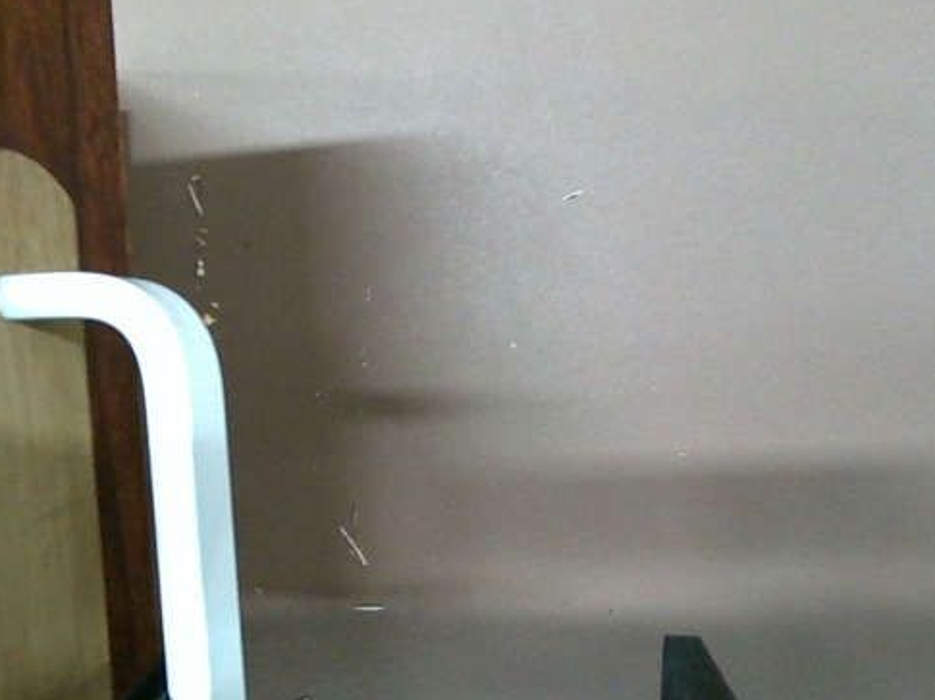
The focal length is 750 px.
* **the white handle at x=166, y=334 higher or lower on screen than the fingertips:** higher
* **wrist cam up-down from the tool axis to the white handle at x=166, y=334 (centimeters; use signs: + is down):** -7
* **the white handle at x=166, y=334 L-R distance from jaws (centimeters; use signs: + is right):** -4
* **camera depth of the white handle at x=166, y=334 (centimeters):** 12
